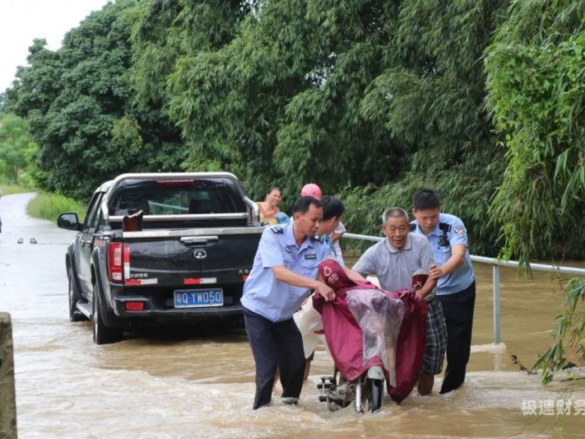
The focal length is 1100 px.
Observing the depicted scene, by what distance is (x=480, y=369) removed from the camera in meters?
9.60

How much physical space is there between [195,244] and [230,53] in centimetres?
1429

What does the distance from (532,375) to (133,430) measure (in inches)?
136

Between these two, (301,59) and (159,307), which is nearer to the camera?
(159,307)

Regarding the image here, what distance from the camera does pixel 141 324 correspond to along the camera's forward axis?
38.4 ft

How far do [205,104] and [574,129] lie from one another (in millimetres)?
18225

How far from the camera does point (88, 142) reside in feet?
131

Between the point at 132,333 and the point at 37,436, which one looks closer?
the point at 37,436

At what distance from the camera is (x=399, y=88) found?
66.5 feet

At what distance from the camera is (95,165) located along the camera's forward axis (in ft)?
131

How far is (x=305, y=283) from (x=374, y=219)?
13920 millimetres

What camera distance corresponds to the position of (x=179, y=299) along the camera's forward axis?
440 inches

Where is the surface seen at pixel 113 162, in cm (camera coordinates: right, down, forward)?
(-659, -209, 4024)

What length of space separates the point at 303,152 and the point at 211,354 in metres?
12.2

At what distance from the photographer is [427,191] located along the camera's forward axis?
26.2 ft

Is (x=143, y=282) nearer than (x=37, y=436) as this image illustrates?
No

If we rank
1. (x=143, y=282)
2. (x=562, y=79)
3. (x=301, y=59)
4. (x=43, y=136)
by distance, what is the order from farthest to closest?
(x=43, y=136), (x=301, y=59), (x=143, y=282), (x=562, y=79)

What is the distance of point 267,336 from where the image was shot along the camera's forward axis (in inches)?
294

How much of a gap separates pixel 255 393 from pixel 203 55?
17.6 metres

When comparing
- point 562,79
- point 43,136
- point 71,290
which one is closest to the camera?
point 562,79

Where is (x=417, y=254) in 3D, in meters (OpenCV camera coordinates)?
(0.88, 0.25, 7.72)

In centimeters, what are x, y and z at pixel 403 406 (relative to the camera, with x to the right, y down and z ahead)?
(79, 133, 779)

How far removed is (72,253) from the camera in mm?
13772
